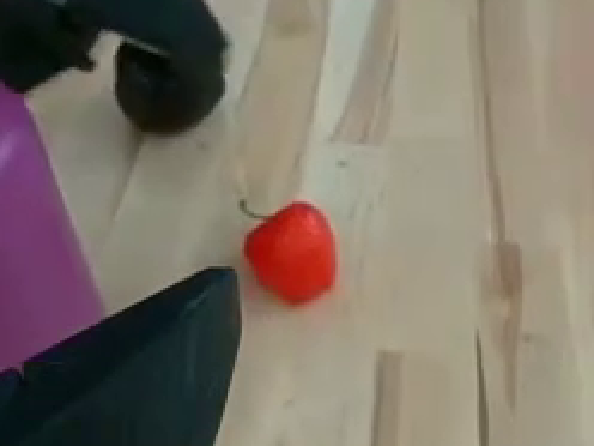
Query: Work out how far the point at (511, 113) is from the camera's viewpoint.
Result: 17.2 inches
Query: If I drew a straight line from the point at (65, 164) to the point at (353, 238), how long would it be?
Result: 6.0 inches
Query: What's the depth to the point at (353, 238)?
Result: 15.1 inches
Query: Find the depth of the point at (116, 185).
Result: 16.3 inches
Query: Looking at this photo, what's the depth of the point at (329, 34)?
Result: 19.3 inches
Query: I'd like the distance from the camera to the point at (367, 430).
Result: 12.6 inches
